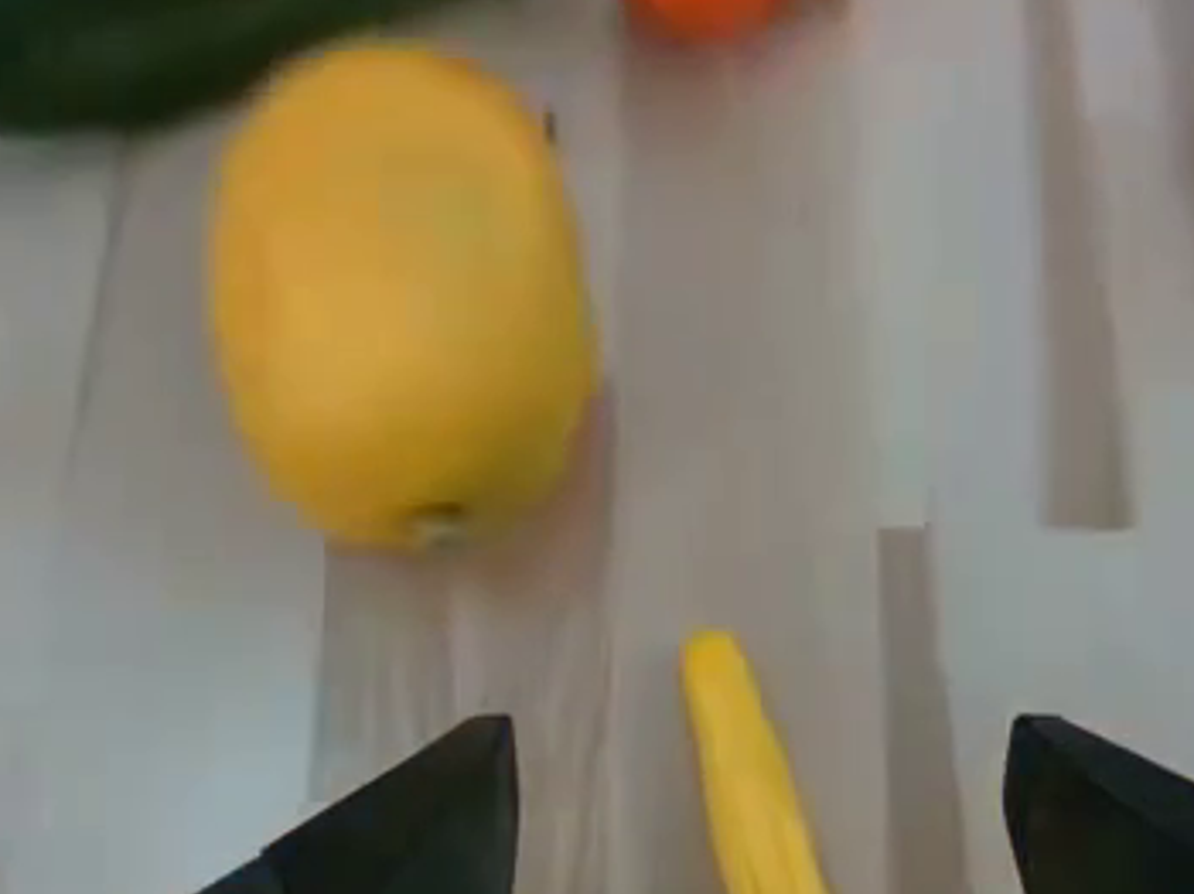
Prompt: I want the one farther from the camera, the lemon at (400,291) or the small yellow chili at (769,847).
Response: small yellow chili

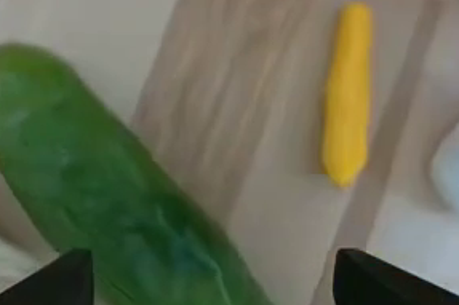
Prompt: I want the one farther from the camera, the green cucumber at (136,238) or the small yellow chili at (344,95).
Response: small yellow chili

